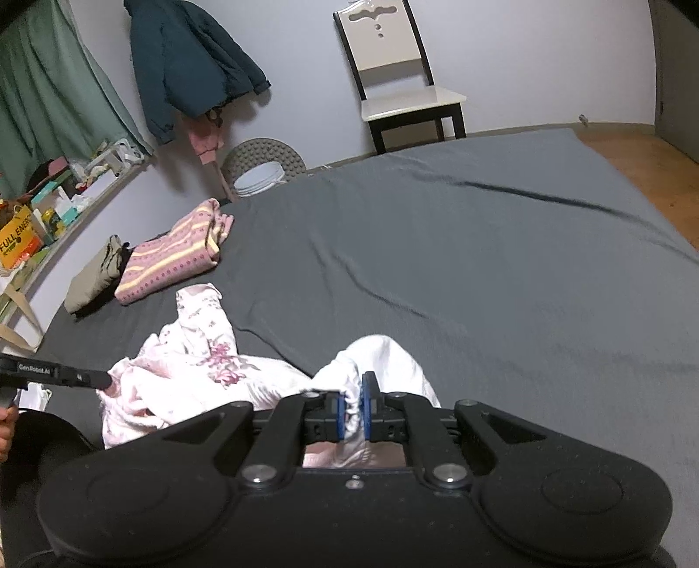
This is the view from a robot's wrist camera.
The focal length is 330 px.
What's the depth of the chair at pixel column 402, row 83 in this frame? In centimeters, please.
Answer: 132.3 cm
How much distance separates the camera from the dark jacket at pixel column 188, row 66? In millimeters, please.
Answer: 939 mm
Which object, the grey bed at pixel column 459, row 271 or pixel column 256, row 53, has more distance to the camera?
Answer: pixel column 256, row 53
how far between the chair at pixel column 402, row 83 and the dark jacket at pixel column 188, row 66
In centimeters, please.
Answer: 101.5 cm
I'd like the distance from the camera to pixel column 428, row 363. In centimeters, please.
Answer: 27.1 cm
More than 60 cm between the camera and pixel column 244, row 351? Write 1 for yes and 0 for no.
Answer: 0
